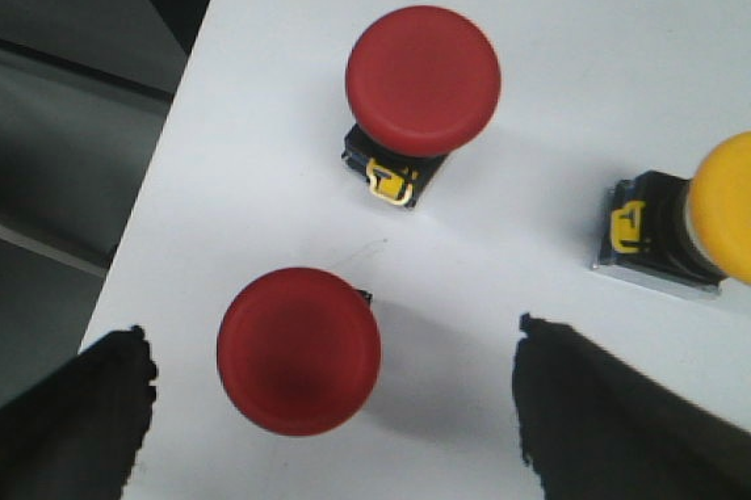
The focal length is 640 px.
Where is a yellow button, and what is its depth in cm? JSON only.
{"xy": [699, 223], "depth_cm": 15.3}
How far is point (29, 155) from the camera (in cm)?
101.1
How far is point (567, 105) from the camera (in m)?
0.233
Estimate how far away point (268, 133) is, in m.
0.236
